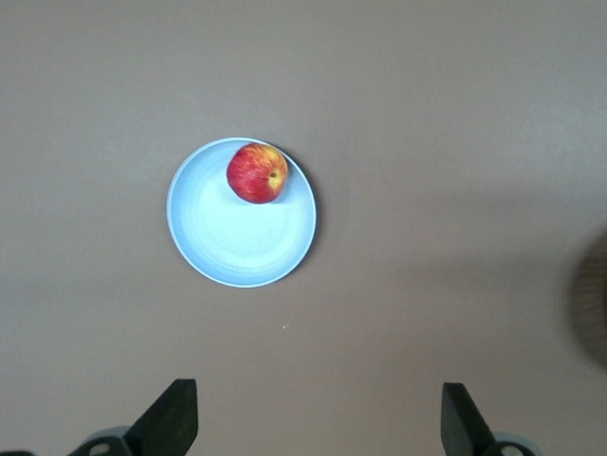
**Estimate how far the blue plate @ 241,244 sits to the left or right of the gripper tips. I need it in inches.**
Left by 5 inches

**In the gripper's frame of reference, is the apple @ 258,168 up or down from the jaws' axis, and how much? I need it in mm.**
Up by 128 millimetres

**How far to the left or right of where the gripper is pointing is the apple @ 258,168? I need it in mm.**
Left by 94 millimetres

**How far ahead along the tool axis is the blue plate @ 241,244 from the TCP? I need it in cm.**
Approx. 42 centimetres

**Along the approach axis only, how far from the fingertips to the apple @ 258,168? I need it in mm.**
Approx. 342 millimetres

